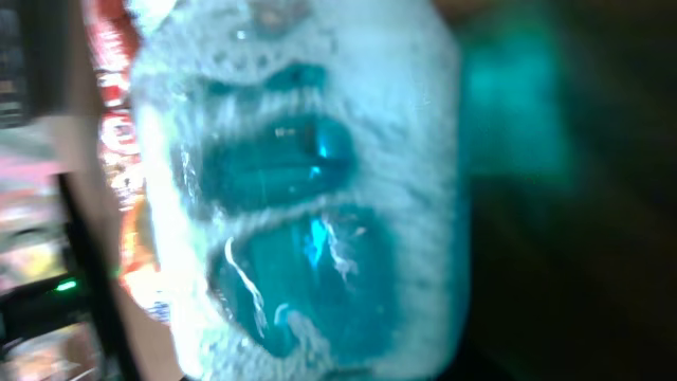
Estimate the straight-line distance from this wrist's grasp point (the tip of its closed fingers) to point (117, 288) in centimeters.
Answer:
38.2

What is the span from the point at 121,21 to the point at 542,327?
183 millimetres

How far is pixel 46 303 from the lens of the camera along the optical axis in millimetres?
390

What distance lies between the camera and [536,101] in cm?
6.3

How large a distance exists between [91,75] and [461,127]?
350 mm

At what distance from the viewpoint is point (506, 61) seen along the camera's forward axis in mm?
66

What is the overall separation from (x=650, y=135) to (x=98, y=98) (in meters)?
0.365

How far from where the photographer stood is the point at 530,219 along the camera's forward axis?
67mm

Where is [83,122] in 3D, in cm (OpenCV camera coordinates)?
(-27.6, -7.3, 37.1)

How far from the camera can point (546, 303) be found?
67mm

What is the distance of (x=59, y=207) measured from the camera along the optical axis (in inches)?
18.85

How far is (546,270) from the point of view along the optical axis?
0.066 metres

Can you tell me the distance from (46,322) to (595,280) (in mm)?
514

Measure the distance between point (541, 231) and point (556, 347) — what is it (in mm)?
23

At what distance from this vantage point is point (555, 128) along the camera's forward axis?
0.202ft

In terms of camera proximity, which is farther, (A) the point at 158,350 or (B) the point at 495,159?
(A) the point at 158,350

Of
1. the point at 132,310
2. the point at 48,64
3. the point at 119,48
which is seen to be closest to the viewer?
the point at 119,48

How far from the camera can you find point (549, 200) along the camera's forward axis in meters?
0.064

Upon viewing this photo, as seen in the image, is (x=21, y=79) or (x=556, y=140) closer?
(x=556, y=140)

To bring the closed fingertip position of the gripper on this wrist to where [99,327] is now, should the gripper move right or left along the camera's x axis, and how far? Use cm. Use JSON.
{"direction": "left", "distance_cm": 27.3}

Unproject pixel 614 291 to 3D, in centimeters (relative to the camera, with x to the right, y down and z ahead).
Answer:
(4.8, 1.8, 5.9)

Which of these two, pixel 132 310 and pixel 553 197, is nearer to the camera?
pixel 553 197

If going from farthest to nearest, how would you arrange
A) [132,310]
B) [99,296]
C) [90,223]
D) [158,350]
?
1. [90,223]
2. [99,296]
3. [132,310]
4. [158,350]

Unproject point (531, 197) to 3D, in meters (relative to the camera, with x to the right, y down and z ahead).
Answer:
(0.038, 0.002, 0.066)

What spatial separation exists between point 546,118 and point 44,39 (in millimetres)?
467

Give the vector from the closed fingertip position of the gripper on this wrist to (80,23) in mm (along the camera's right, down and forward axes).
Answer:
(-226, -182, 207)

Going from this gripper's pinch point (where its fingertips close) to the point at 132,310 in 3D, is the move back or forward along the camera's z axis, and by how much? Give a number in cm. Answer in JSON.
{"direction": "forward", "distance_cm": 24.6}
